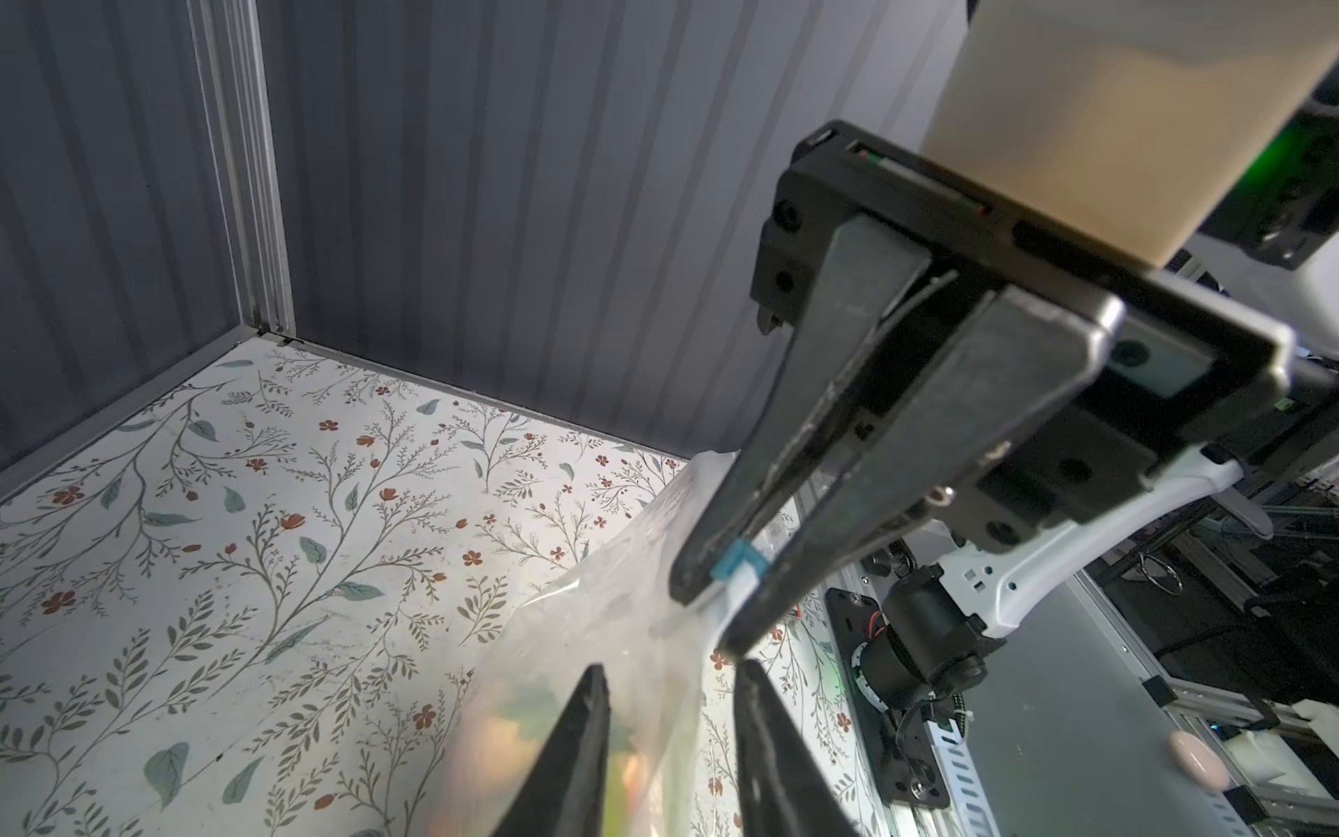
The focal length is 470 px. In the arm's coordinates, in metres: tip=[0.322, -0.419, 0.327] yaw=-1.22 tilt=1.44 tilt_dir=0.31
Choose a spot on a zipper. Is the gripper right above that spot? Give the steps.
Zipper: pixel (731, 563)
Going straight down, the gripper lands at: (666, 690)
Offset right in the image: about 0.004 m
Offset up in the image: about 0.009 m
Image right, in the arm's axes = (cos(yaw), sin(yaw)) = (cos(-1.22), sin(-1.22)) = (0.344, -0.939)
Image up, in the arm's axes = (-sin(yaw), cos(yaw)) = (0.939, 0.344)
Move = offset right * image right + offset up * image up = 0.004 * (0.344, -0.939) + 0.009 * (0.939, 0.344) = (0.010, -0.001) m
Target = tip + move = (0.322, -0.419) + (0.010, -0.001) = (0.332, -0.420) m
Distance to move = sqrt(0.010^2 + (-0.001)^2) = 0.010 m
Lined up (within 0.02 m)? 0.010 < 0.02, so yes
